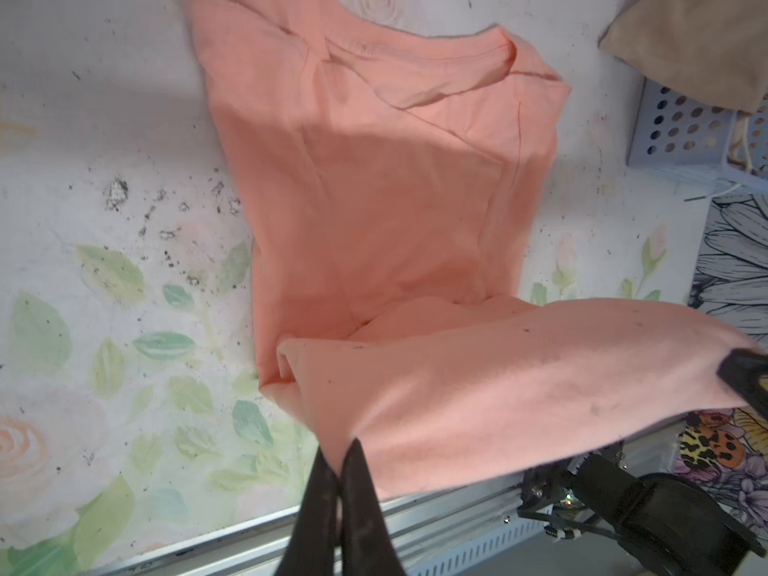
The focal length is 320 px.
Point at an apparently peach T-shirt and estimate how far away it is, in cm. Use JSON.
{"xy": [388, 135], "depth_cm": 25.5}
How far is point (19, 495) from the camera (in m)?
0.204
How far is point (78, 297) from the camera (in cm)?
19.7
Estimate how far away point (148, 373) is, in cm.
21.9
